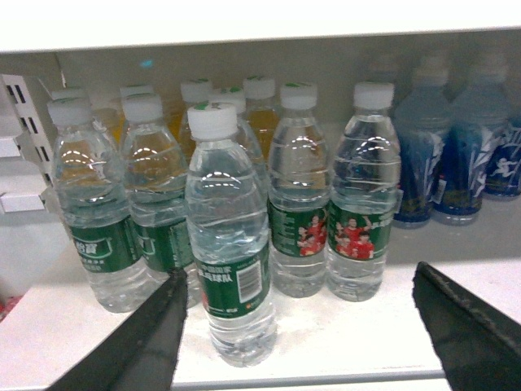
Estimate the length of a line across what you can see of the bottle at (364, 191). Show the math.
True span ≈ 6.0 cm
Edges: (331, 188), (396, 194)
Span in pixels = sqrt((396 - 331)^2 + (194 - 188)^2) = 65 px
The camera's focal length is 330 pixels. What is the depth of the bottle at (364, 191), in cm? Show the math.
Distance = focal length * true span / span in pixels = 330 * 6.0 / 65 = 30.5 cm
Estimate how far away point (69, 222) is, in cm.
30.1
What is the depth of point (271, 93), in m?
0.328
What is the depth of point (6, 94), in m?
0.487
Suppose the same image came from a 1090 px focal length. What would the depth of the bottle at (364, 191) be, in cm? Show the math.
Distance = focal length * true span / span in pixels = 1090 * 6.0 / 65 = 100.6 cm
